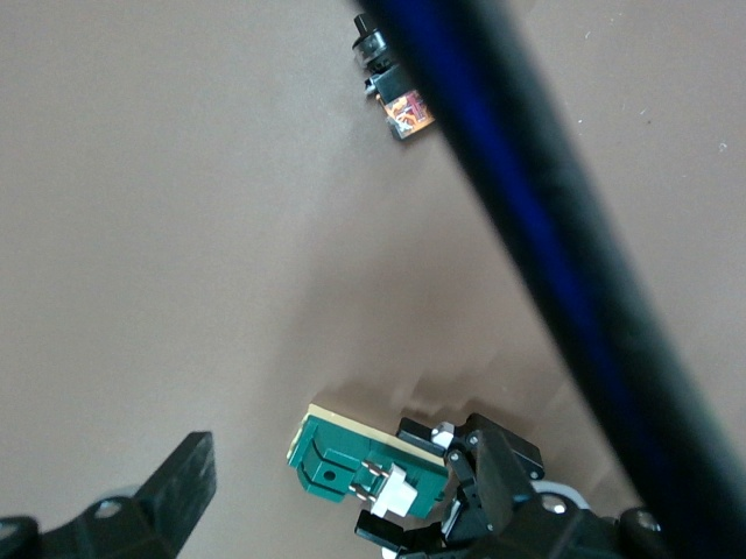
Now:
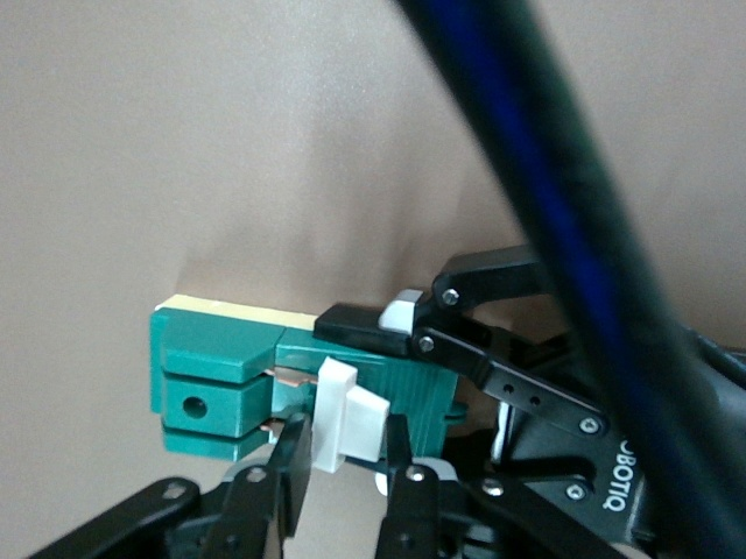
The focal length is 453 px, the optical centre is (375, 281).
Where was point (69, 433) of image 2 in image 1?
[216, 460]
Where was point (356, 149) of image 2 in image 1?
[426, 363]
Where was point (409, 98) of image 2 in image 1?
[457, 349]
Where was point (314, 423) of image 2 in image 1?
[380, 493]
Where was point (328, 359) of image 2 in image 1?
[393, 464]
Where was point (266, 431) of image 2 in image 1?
[351, 489]
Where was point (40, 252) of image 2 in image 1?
[244, 366]
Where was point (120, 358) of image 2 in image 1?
[265, 428]
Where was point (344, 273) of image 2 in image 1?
[401, 415]
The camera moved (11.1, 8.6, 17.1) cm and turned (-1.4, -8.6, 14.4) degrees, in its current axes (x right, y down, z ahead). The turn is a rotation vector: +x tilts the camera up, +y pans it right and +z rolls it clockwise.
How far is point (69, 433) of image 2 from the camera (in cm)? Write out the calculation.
In image 1: (216, 460)
Lens distortion: small
With the camera's turn undone = (216, 460) rotated by (1.4, 8.6, -14.4) degrees = (335, 466)
Disparity in x = 335 − 69 = 266 px
Pixels from centre = 335 − 375 = -40 px
Depth = (focal length × move right − pixels from centre × move ahead) / disparity = (453 × 11.1 − (-40) × 17.1) / 266 = (5028.3 − (-684)) / 266 = 5712.3 / 266 = 21.5 cm
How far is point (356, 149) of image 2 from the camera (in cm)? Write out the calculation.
In image 1: (426, 363)
Lens distortion: small
With the camera's turn undone = (426, 363) rotated by (1.4, 8.6, -14.4) degrees = (514, 330)
Disparity in y = 330 − 149 = 181 px
Pixels from centre = 330 − 281 = 49 px
Depth = (focal length × move down − pixels from centre × move ahead) / disparity = (453 × 8.6 − 49 × 17.1) / 181 = (3895.8 − 837.9) / 181 = 3057.9 / 181 = 16.9 cm
